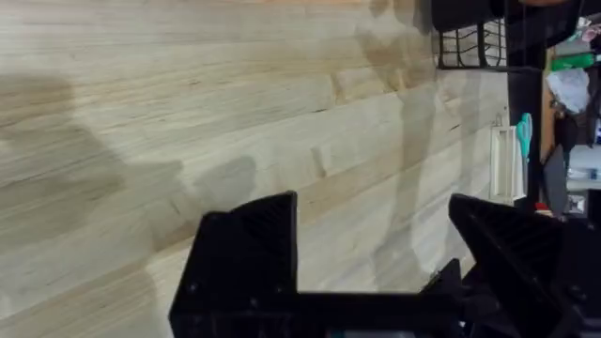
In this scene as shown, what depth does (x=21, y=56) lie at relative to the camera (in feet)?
0.824

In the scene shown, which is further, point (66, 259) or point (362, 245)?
point (362, 245)

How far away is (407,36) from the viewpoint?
0.592 metres

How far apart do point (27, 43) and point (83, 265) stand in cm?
17.6

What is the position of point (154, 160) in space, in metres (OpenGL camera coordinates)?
(-0.133, 0.011, -0.317)

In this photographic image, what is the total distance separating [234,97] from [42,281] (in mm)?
235

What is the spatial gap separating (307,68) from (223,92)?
130 millimetres

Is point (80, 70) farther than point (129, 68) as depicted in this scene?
No

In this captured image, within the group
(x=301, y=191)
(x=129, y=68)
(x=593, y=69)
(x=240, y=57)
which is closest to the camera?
(x=129, y=68)

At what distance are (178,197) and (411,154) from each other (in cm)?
43.3

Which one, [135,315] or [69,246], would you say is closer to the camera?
[69,246]

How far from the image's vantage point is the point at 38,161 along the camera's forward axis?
0.260 metres

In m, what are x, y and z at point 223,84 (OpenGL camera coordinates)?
(-0.078, 0.093, -0.361)

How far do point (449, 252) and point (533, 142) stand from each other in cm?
112.5

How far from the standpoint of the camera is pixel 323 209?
470mm

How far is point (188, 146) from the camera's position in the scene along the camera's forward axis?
338 millimetres

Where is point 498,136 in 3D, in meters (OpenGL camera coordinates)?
(0.509, 0.091, -0.868)

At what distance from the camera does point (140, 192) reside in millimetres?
310

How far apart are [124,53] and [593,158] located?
2359 millimetres

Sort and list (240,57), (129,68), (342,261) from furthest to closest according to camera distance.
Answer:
(342,261), (240,57), (129,68)

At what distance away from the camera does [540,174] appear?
168.1 centimetres

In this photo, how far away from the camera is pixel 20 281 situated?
0.255m

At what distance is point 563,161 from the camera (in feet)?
6.150
